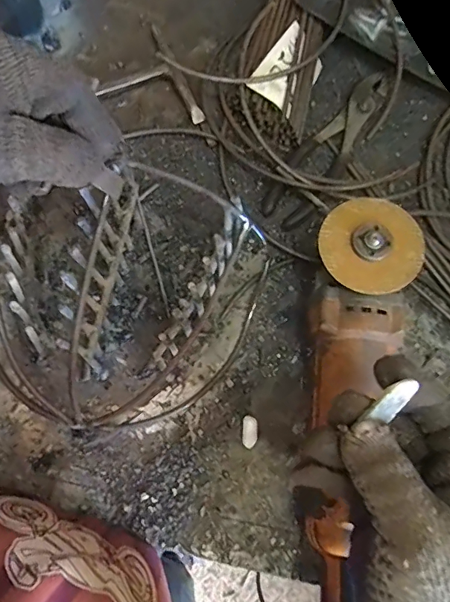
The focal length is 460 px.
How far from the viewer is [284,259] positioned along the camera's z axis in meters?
0.427

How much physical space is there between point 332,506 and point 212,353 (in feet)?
0.505

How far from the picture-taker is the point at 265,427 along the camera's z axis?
0.381 meters

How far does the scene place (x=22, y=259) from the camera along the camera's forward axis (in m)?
0.363

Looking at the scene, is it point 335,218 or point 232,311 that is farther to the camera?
point 232,311

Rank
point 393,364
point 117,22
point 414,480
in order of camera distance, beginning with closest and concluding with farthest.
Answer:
point 414,480, point 393,364, point 117,22

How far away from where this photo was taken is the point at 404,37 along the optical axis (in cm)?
46.6

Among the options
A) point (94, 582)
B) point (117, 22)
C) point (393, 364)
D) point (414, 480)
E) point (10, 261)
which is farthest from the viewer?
point (117, 22)

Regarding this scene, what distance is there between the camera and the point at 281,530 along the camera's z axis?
0.358 m

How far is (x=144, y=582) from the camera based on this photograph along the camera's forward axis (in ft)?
0.987

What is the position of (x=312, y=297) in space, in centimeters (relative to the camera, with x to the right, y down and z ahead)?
(7.0, -0.3, 36.8)

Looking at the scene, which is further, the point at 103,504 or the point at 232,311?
the point at 232,311

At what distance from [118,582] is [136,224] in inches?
11.14

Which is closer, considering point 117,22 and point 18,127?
point 18,127

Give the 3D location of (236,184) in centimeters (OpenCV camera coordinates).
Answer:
(1.1, -11.3, 44.5)

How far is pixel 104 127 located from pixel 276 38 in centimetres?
25.3

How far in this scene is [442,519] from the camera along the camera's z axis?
204mm

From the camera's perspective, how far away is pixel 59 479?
1.168 ft

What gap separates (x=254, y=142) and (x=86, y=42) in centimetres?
21.0

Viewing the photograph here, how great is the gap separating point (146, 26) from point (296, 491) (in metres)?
0.485

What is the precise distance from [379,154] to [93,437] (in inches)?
14.83

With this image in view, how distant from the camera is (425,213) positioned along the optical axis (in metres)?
0.431

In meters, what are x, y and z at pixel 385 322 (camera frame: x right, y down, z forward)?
(0.118, 0.016, 0.338)
